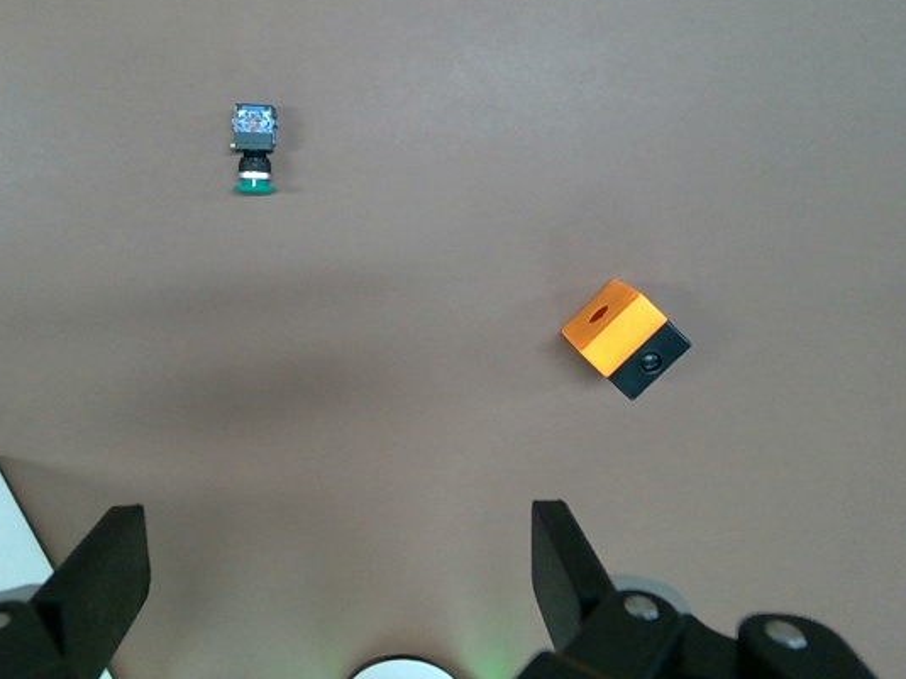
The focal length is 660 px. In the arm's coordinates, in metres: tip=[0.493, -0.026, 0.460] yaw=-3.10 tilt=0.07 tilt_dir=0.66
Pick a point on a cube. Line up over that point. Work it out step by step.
Cube: at (624, 336)
Where the gripper would land: (394, 262)
Gap right in the picture ≈ 0.195 m
Gap up in the picture ≈ -0.054 m
Picture right, in the arm's axes = (cos(yaw), sin(yaw)) = (cos(-3.10), sin(-3.10)) = (-0.999, -0.042)
Picture up, in the arm's axes = (-sin(yaw), cos(yaw)) = (0.042, -0.999)
Move = gap right × picture right + gap up × picture up = 0.195 × (-0.999, -0.042) + (-0.054) × (0.042, -0.999) = (-0.197, 0.046) m
New position = tip + move = (0.493, -0.026) + (-0.197, 0.046) = (0.296, 0.020) m
Distance to move = √((-0.197)² + 0.046²) = 0.202 m
Lined up already (within 0.02 m)? 0.202 ≥ 0.02, so no
